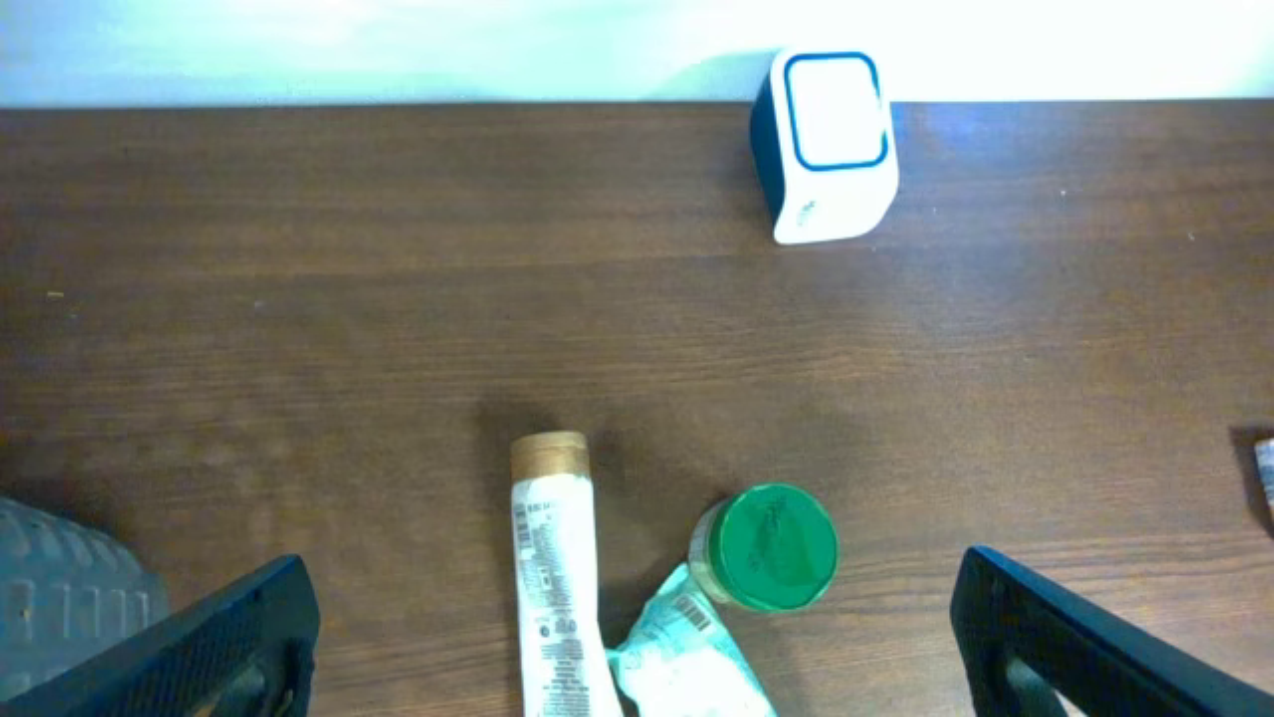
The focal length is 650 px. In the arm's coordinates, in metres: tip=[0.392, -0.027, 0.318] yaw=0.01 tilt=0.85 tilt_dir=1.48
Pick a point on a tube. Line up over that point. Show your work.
Tube: at (568, 688)
Going straight down, the gripper lands at: (578, 611)
Offset right in the picture ≈ -0.003 m
Offset up in the picture ≈ -0.038 m
Picture right, in the arm's axes = (cos(yaw), sin(yaw)) = (cos(0.01), sin(0.01)) = (1.000, 0.010)
Picture up, in the arm's axes = (-sin(yaw), cos(yaw)) = (-0.010, 1.000)
Move = offset right × picture right + offset up × picture up = -0.003 × (1.000, 0.010) + (-0.038) × (-0.010, 1.000) = (-0.003, -0.038) m
Goal = tip + move = (0.392, -0.027) + (-0.003, -0.038) = (0.389, -0.065) m
Distance to move = √((-0.003)² + (-0.038)²) = 0.038 m
Lined up to begin with (within 0.02 m)? 0.038 ≥ 0.02, so no
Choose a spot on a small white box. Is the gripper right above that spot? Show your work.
Small white box: at (825, 156)
Going straight down, the gripper lands at: (578, 611)
Offset right in the picture ≈ 0.160 m
Offset up in the picture ≈ 0.302 m
Picture right, in the arm's axes = (cos(yaw), sin(yaw)) = (cos(0.01), sin(0.01)) = (1.000, 0.010)
Picture up, in the arm's axes = (-sin(yaw), cos(yaw)) = (-0.010, 1.000)
Move = offset right × picture right + offset up × picture up = 0.160 × (1.000, 0.010) + 0.302 × (-0.010, 1.000) = (0.157, 0.304) m
Goal = tip + move = (0.392, -0.027) + (0.157, 0.304) = (0.549, 0.277) m
Distance to move = √(0.157² + 0.304²) = 0.342 m
Lined up (within 0.02 m)? 0.342 ≥ 0.02, so no
